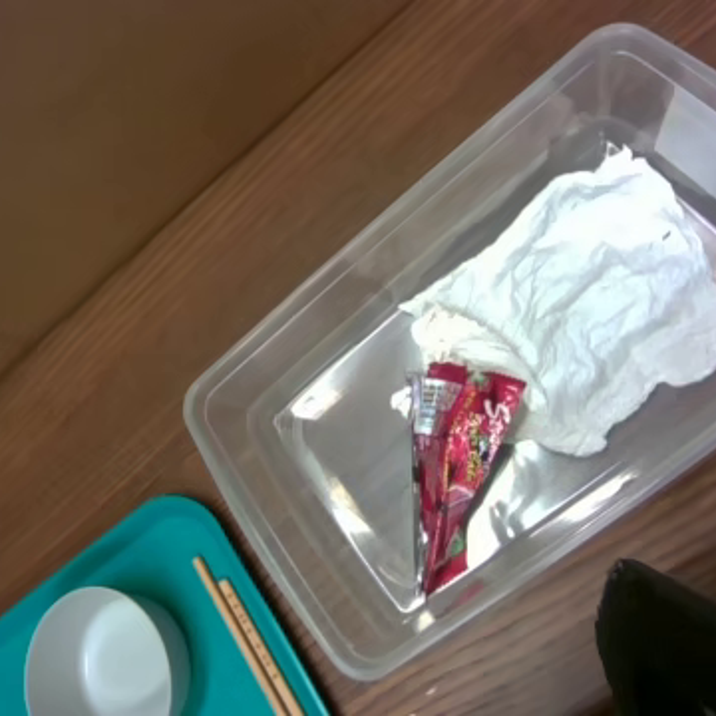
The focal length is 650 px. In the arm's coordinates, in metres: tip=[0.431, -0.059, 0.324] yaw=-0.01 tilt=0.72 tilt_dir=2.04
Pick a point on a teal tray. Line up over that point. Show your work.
Teal tray: pixel (136, 563)
Spot straight below the gripper: (492, 512)
Error right in the picture ≈ -0.261 m
Error up in the picture ≈ -0.045 m
Picture right, in the arm's axes = (cos(yaw), sin(yaw)) = (cos(-0.01), sin(-0.01)) = (1.000, -0.010)
Picture up, in the arm's axes = (-sin(yaw), cos(yaw)) = (0.010, 1.000)
Move = error right · picture right + error up · picture up = -0.261 · (1.000, -0.010) + (-0.045) · (0.010, 1.000) = (-0.261, -0.042) m
Goal = tip + move = (0.431, -0.059) + (-0.261, -0.042) = (0.170, -0.101) m
Length of the move = √((-0.261)² + (-0.042)²) = 0.264 m
Lined up to begin with (within 0.02 m)? 0.264 ≥ 0.02, so no
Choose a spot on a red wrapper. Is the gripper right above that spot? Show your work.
Red wrapper: pixel (466, 400)
Spot straight below the gripper: (492, 512)
Error right in the picture ≈ -0.007 m
Error up in the picture ≈ 0.063 m
Picture right, in the arm's axes = (cos(yaw), sin(yaw)) = (cos(-0.01), sin(-0.01)) = (1.000, -0.010)
Picture up, in the arm's axes = (-sin(yaw), cos(yaw)) = (0.010, 1.000)
Move = error right · picture right + error up · picture up = -0.007 · (1.000, -0.010) + 0.063 · (0.010, 1.000) = (-0.006, 0.063) m
Goal = tip + move = (0.431, -0.059) + (-0.006, 0.063) = (0.425, 0.004) m
Length of the move = √((-0.006)² + 0.063²) = 0.063 m
Lined up (within 0.02 m)? 0.063 ≥ 0.02, so no
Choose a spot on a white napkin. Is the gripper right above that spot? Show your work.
White napkin: pixel (585, 307)
Spot straight below the gripper: (492, 512)
Error right in the picture ≈ 0.060 m
Error up in the picture ≈ 0.118 m
Picture right, in the arm's axes = (cos(yaw), sin(yaw)) = (cos(-0.01), sin(-0.01)) = (1.000, -0.010)
Picture up, in the arm's axes = (-sin(yaw), cos(yaw)) = (0.010, 1.000)
Move = error right · picture right + error up · picture up = 0.060 · (1.000, -0.010) + 0.118 · (0.010, 1.000) = (0.061, 0.117) m
Goal = tip + move = (0.431, -0.059) + (0.061, 0.117) = (0.492, 0.058) m
Length of the move = √(0.061² + 0.117²) = 0.132 m
Lined up (within 0.02 m)? 0.132 ≥ 0.02, so no
